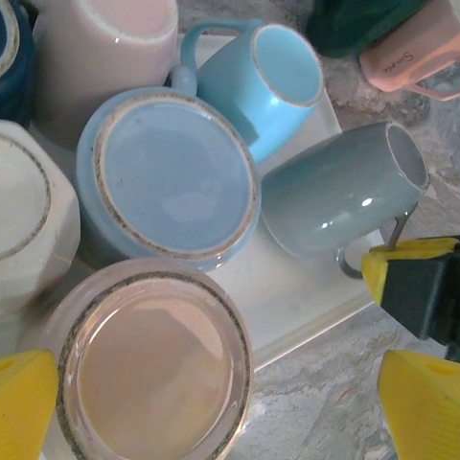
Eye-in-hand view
Were this image turned on its side clockwise, would the grey-blue mug near <336, 197> be shown below or above the upside-down peach mug near <152, 369>?
=> below
Suppose the grey-blue mug near <336, 197> were placed in the upside-down peach mug near <152, 369>'s spot. Would it appear smaller in the camera image than it does now?
=> no
Splitting the picture with one vertical line so the upside-down peach mug near <152, 369> and the grey-blue mug near <336, 197> land on different sides, which side gets the upside-down peach mug near <152, 369>: left or right?
=> left
A laser rangefinder at the camera fires one pulse that strikes both the grey-blue mug near <336, 197> and the upside-down peach mug near <152, 369>. Does the reflection off the grey-blue mug near <336, 197> come back earlier?
=> no
